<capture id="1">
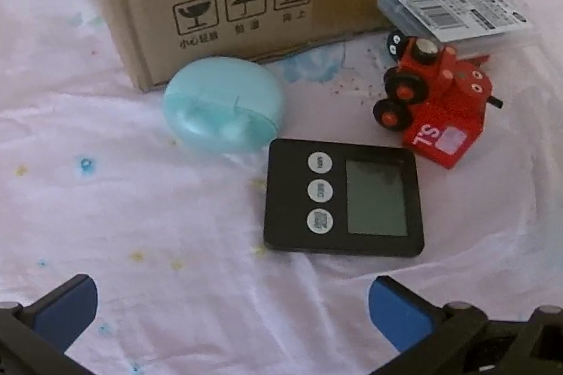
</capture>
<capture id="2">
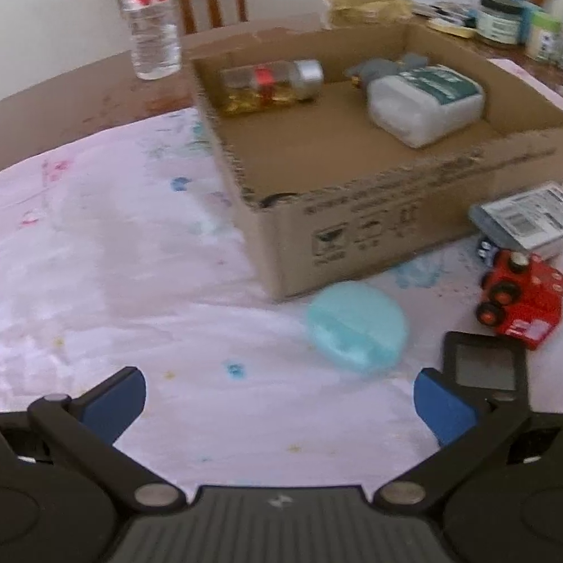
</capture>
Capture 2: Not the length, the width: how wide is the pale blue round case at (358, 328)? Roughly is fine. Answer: 2 inches.
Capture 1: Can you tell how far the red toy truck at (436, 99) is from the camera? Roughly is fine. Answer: 6 inches.
